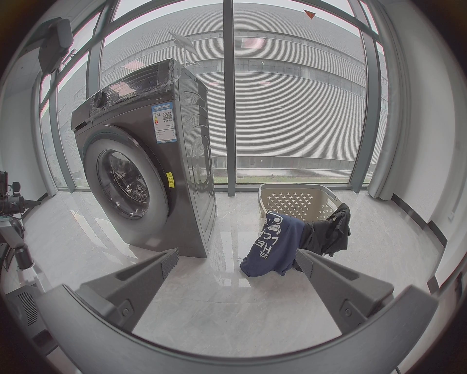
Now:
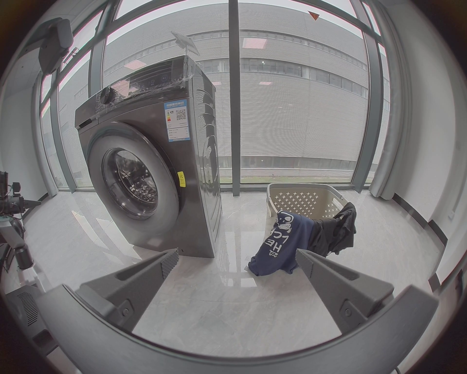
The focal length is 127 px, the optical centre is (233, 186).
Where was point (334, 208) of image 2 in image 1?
[328, 209]
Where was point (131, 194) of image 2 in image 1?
[125, 194]
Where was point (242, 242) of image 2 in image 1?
[235, 243]
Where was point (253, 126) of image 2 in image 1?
[250, 126]
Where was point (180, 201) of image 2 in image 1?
[170, 201]
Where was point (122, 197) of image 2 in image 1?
[117, 197]
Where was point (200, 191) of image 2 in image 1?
[189, 192]
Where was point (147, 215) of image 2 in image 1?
[139, 214]
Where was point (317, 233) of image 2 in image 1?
[308, 235]
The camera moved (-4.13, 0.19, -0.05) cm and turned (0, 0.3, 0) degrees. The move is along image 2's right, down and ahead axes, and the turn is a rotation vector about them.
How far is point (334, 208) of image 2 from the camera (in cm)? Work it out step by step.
Same point in image 1: (328, 209)
Lens distortion: too large to triangulate
Estimated depth ≈ 55.1 cm
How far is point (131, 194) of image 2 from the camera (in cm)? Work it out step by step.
Same point in image 1: (125, 194)
Lens distortion: too large to triangulate
Estimated depth ≈ 52.6 cm
